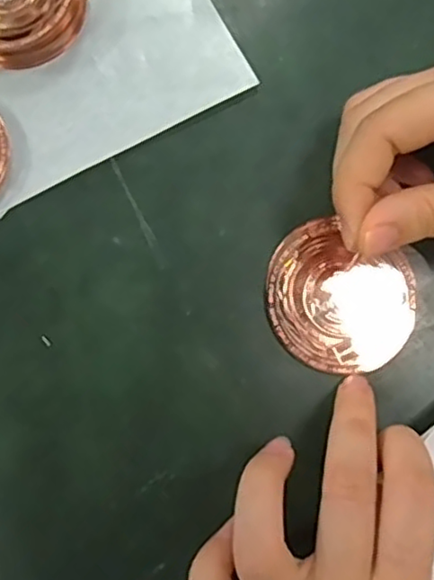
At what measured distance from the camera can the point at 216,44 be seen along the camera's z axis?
288 mm

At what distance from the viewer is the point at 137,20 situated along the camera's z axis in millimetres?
290

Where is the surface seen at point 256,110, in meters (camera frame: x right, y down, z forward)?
(0.017, -0.080, 0.285)

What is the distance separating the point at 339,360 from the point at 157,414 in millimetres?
77

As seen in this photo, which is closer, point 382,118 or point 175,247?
point 382,118

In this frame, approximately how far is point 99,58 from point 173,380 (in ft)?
0.484

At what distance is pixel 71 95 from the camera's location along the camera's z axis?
0.285 m

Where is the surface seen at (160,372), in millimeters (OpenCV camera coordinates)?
(-23, 34, 269)

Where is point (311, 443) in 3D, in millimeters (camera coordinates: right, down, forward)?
(37, 60, 263)

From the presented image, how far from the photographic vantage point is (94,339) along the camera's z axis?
27.0 centimetres

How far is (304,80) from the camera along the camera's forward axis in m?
0.290

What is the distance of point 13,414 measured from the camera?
10.44 inches

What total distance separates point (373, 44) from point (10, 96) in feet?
0.547

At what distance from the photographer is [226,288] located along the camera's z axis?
0.901 feet

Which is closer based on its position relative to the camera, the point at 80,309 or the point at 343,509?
the point at 343,509

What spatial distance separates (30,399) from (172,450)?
6.1cm

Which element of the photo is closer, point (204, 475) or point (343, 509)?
point (343, 509)

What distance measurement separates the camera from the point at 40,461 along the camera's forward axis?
0.865 feet

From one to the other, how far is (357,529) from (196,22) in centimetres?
21.9

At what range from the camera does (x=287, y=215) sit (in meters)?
0.281

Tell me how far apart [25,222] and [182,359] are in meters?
0.090
